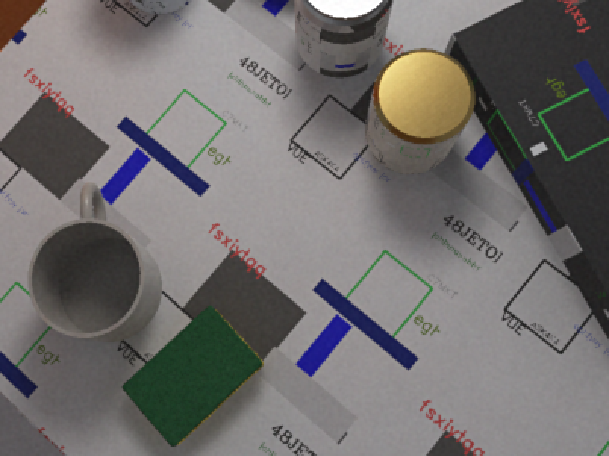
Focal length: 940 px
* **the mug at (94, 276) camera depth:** 78.7 centimeters
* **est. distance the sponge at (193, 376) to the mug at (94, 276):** 12.3 centimeters
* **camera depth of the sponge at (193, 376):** 74.8 centimeters
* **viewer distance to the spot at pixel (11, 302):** 78.8 centimeters
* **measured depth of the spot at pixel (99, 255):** 79.0 centimeters
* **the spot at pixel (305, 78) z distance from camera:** 81.8 centimeters
